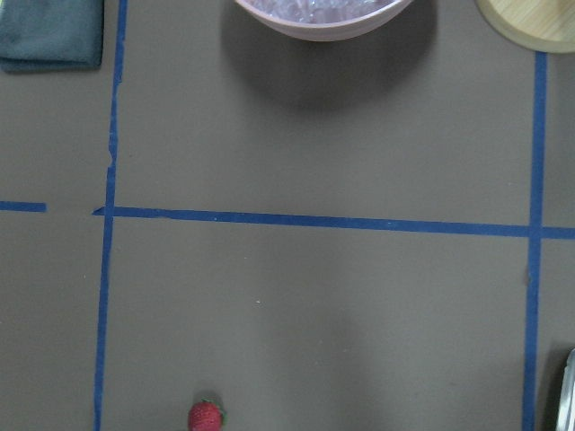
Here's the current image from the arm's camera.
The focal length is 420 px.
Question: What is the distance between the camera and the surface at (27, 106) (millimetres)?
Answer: From the lens, the surface at (27, 106) is about 440 millimetres away.

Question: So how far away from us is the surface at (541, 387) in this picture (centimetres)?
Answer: The surface at (541, 387) has a depth from the camera of 35.4 centimetres.

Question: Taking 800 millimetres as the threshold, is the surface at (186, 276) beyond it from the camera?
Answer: nope

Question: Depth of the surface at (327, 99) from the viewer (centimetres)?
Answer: From where the picture was taken, the surface at (327, 99) is about 39.0 centimetres away.

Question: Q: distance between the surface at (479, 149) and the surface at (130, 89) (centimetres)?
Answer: distance from the surface at (479, 149) to the surface at (130, 89) is roughly 34.0 centimetres

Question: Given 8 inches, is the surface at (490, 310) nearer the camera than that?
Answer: nope

